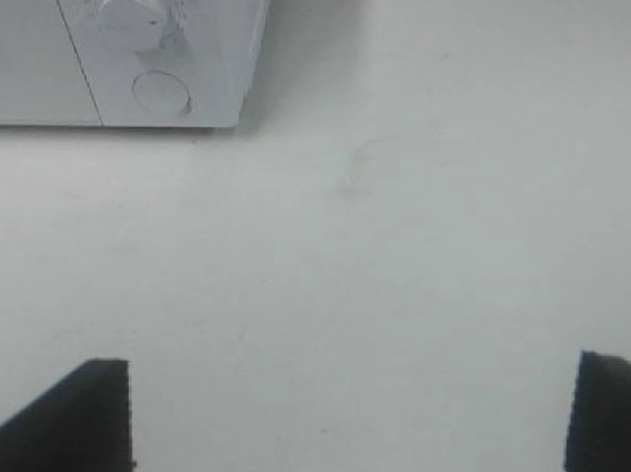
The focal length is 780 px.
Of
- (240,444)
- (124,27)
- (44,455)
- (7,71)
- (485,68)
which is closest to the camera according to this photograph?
(44,455)

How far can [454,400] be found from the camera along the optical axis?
0.41 metres

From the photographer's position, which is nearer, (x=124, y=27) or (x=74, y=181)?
(x=124, y=27)

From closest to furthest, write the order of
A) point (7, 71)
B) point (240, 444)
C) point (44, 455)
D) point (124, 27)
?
1. point (44, 455)
2. point (240, 444)
3. point (124, 27)
4. point (7, 71)

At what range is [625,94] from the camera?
55.1cm

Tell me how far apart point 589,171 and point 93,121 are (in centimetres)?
33.2

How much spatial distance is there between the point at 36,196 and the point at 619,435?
0.48 metres

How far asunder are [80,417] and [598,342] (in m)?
0.37

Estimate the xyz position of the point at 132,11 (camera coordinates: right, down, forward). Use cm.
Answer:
(-10.3, -12.6, 44.4)

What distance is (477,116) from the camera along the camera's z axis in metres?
0.55

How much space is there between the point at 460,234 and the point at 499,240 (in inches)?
0.94

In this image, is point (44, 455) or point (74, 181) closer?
point (44, 455)

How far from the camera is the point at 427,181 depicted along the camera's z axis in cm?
50.9

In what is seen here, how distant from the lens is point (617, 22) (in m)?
0.60

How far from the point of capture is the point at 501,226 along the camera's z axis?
48.0 centimetres

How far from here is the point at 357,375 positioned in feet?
1.38

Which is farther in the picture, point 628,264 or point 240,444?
point 628,264

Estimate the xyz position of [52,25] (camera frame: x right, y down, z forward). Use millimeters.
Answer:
(-158, -127, 477)

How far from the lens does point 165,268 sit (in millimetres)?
477

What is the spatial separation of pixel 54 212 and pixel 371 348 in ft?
0.75

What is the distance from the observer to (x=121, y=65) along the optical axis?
494mm

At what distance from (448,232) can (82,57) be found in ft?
0.83

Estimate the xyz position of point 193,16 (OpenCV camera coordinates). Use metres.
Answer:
(-0.071, -0.129, 0.461)
